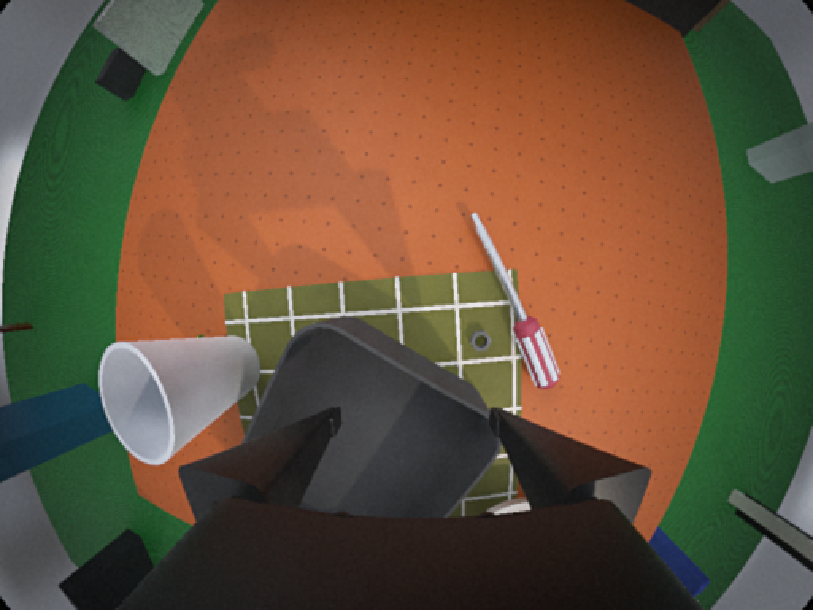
If the end effector wanted to touch the screwdriver located at 524,326, how should it shift along each of its own axes?
Options: 7.2 cm left, 4.0 cm down, 4.9 cm forward | 7.2 cm right, 4.0 cm down, 4.9 cm forward | 7.2 cm left, 4.0 cm up, 4.9 cm forward | 7.2 cm right, 4.0 cm up, 4.9 cm forward
-> 7.2 cm right, 4.0 cm up, 4.9 cm forward
Euclidean distance, fingertips → the nut located at 486,342?
Options: 8.4 cm | 16.6 cm
-> 8.4 cm
I need to point straight at the bin located at 383,423. How much left/right, how much up/down?
Options: 2.3 cm left, 3.3 cm up | 2.3 cm right, 3.3 cm down | 2.3 cm right, 3.3 cm up | 2.3 cm left, 3.3 cm down
-> 2.3 cm left, 3.3 cm down
